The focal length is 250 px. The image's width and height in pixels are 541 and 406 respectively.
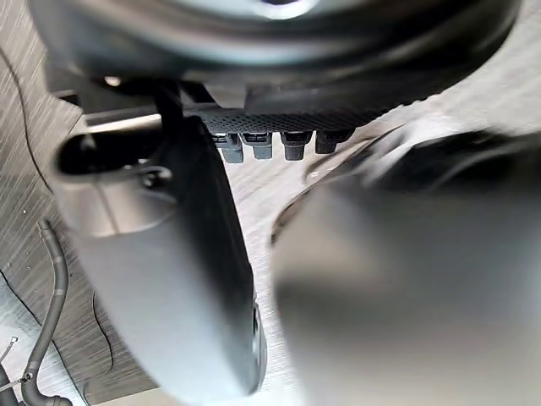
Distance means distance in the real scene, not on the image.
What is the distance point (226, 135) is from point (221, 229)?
0.191 ft

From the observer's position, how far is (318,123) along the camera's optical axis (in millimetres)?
91

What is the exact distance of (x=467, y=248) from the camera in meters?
0.12

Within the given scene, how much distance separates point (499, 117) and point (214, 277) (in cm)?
66.2

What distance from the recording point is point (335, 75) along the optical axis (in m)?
0.05

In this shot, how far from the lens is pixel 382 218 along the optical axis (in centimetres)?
16.3

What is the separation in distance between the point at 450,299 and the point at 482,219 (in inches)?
1.86

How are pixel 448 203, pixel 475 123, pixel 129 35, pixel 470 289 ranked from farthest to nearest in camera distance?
pixel 475 123 → pixel 448 203 → pixel 470 289 → pixel 129 35

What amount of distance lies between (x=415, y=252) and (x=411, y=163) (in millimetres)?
85

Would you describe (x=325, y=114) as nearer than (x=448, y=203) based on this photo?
Yes

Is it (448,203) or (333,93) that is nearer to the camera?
(333,93)

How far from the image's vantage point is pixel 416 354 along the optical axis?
105mm

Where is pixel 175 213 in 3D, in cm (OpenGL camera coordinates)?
(-2.0, -0.1, -5.1)

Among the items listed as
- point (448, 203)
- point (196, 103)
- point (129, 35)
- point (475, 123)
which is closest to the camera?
point (129, 35)

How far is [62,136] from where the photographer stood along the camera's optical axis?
84.4cm

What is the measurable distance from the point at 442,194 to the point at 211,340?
0.15 m

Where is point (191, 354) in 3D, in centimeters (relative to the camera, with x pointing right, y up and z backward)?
(-2.3, -4.1, -7.0)

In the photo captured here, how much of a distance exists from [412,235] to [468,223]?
26mm

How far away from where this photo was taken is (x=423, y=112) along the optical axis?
0.52 m

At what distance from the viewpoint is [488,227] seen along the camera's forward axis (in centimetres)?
12.1

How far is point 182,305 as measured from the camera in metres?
0.06

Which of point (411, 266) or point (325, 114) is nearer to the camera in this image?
point (325, 114)

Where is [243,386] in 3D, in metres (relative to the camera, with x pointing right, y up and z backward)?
(-0.010, -0.058, -0.082)
